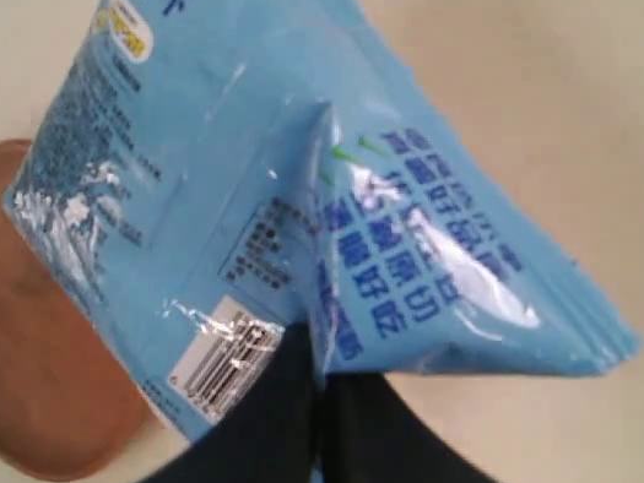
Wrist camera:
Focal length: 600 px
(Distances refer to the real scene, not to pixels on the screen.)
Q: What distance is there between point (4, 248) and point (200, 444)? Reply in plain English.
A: Point (4, 248) and point (200, 444) sit about 254 millimeters from each other.
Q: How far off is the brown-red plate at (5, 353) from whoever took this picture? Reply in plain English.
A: The brown-red plate at (5, 353) appears at a camera distance of 292 millimeters.
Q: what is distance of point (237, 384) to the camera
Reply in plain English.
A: From the viewpoint of this photo, point (237, 384) is 116 millimeters away.
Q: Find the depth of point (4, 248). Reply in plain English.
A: Seen from the camera, point (4, 248) lies at a depth of 287 millimeters.
